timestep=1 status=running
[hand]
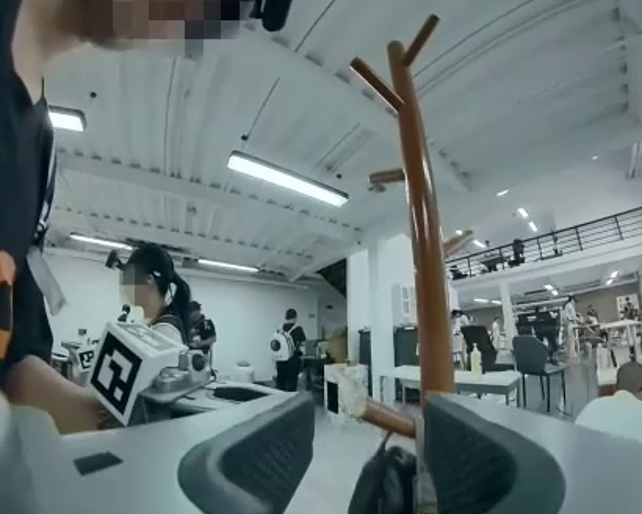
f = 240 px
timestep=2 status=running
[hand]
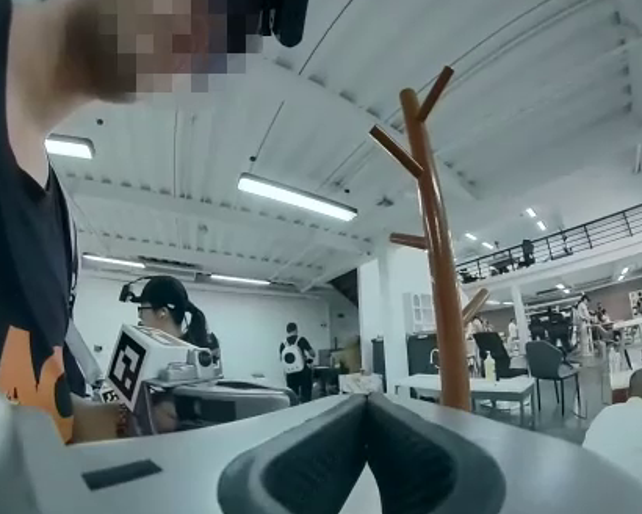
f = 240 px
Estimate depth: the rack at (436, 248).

roughly 27 cm

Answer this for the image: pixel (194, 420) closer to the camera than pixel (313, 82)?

yes

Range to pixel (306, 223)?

roughly 339 cm

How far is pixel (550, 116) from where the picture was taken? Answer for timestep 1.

roughly 128 cm

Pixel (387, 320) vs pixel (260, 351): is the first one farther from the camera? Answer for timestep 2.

no

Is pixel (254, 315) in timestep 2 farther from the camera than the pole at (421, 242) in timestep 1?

yes

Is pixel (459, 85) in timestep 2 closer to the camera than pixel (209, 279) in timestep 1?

yes

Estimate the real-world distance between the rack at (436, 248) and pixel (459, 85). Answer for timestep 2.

roughly 177 cm

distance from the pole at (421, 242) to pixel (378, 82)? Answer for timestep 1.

roughly 23 cm

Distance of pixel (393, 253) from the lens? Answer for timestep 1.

roughly 357 cm

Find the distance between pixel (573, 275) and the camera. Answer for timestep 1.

roughly 325 cm

